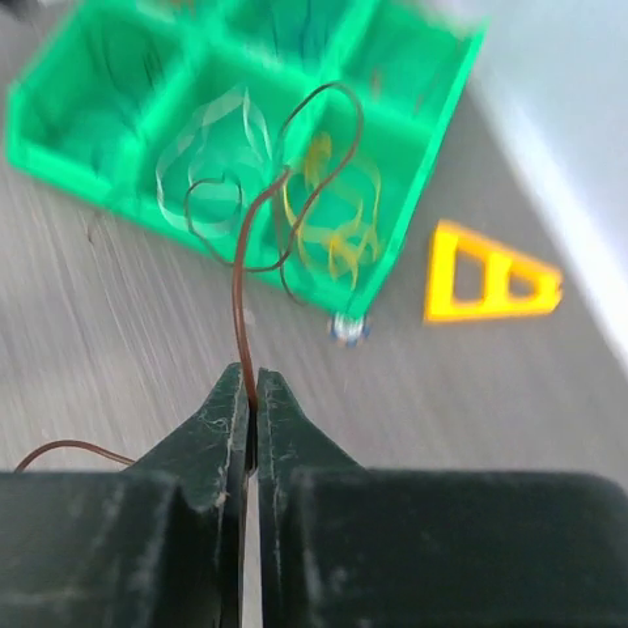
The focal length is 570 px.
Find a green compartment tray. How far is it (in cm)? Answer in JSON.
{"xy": [202, 101], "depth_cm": 55.9}
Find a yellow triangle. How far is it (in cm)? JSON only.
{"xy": [505, 262], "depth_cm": 54.9}
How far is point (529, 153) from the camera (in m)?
0.609
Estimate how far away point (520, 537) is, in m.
0.032
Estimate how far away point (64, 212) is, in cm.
54.9
